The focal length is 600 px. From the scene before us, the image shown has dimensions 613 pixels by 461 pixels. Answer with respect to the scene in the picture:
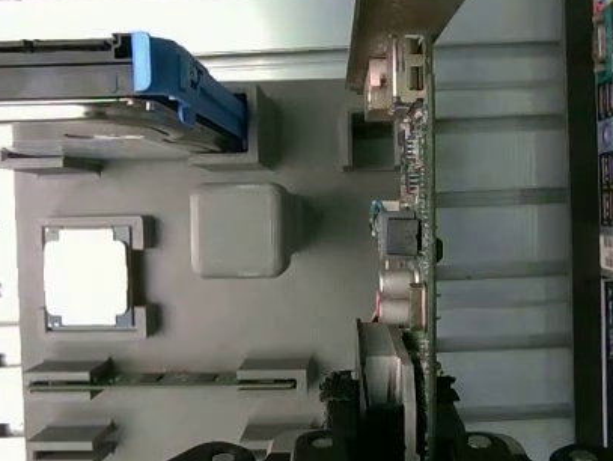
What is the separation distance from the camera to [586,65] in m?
0.287

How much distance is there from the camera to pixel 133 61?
0.536 ft

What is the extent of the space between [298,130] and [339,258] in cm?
7.1

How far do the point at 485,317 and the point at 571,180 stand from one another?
3.36 inches

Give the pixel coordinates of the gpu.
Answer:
[425,237]

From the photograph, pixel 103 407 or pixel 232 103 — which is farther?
pixel 103 407

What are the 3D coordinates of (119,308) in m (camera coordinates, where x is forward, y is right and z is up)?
(0.314, -0.096, -0.040)

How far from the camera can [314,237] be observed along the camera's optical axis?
318 mm

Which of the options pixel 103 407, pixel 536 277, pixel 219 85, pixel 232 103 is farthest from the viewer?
pixel 103 407

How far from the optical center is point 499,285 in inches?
12.35

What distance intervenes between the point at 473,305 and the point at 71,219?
0.711 ft

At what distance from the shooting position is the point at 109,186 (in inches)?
12.87

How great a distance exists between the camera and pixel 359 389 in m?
0.137

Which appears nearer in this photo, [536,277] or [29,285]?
[536,277]

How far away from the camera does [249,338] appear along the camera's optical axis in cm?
32.3

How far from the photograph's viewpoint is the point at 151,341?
0.328 m

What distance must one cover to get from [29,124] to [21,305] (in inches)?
6.97

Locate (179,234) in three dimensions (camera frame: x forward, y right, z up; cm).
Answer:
(32.4, -6.7, -0.2)
